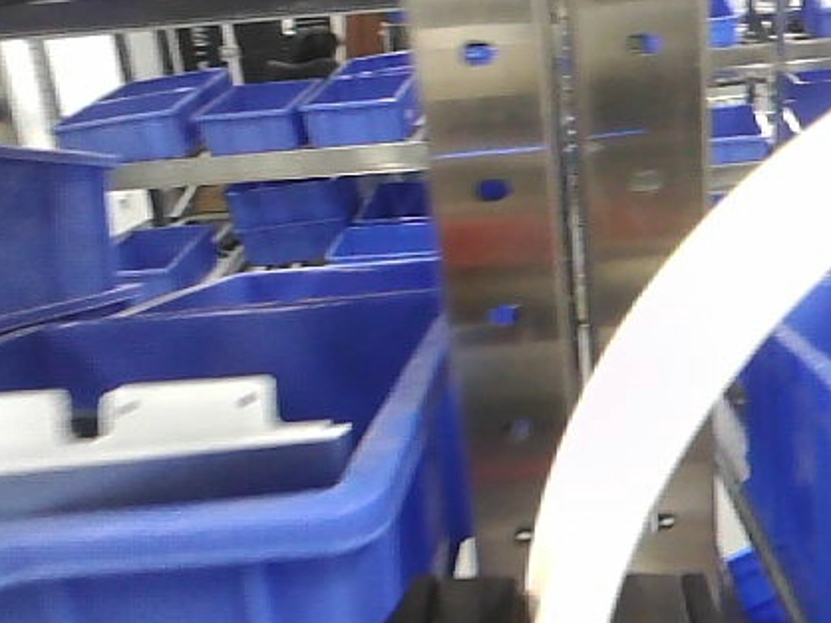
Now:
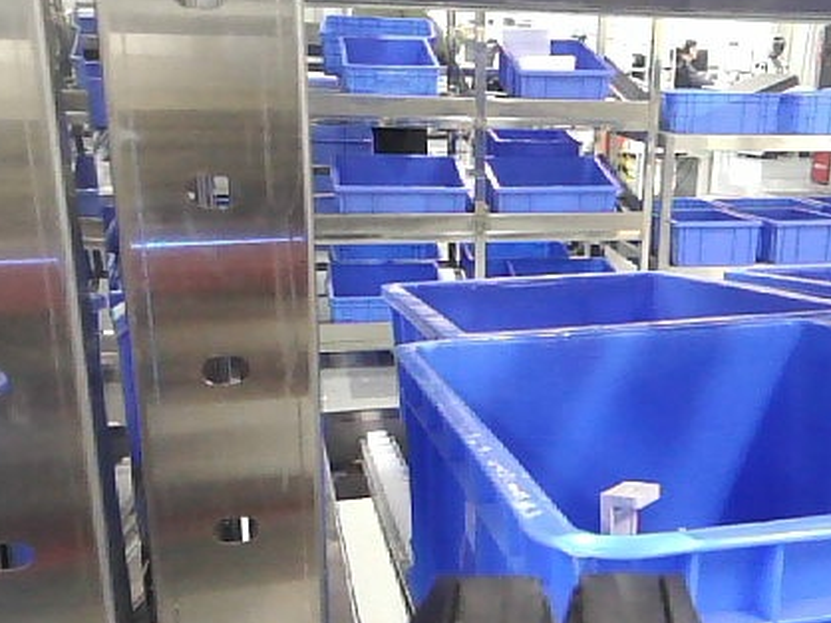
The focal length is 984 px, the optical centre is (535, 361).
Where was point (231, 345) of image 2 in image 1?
hidden
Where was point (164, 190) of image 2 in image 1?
[611, 182]
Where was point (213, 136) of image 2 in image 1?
[643, 142]
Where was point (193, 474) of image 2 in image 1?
hidden
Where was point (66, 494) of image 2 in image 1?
[552, 388]
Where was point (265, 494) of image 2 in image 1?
hidden
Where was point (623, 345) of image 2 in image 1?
out of view
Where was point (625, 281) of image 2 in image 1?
out of view
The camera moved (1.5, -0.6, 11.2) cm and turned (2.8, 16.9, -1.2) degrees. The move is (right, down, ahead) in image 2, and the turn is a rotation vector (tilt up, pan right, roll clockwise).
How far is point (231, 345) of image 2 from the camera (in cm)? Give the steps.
In image 1: hidden, so can't triangulate
Depth ≈ 26.6 cm
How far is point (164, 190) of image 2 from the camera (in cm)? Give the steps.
In image 1: (611, 182)
Lens distortion: small
Corrected for the turn = (611, 182) rotated by (-2.8, -16.9, 1.2) degrees = (321, 227)
Parallax in x = 321 - 164 = 157 px
Pixels from centre = 321 - 535 = -214 px
Depth = (focal length × move right - pixels from centre × move ahead) / parallax = (984 × 1.5 - (-214) × 11.2) / 157 = (1476 - (-2396.8)) / 157 = 3872.8 / 157 = 24.7 cm
